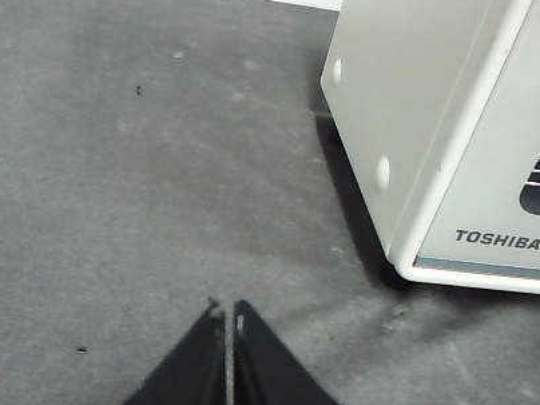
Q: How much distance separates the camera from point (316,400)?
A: Roughly 0.084 meters from the viewpoint.
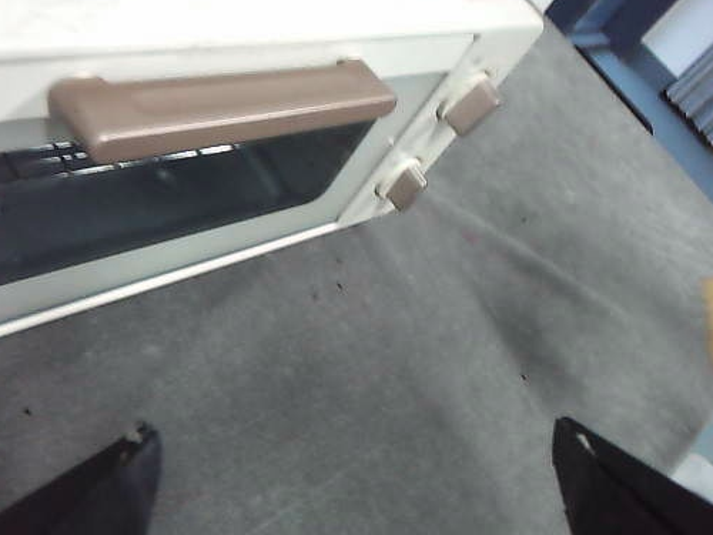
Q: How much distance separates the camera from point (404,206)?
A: Roughly 0.442 meters from the viewpoint.
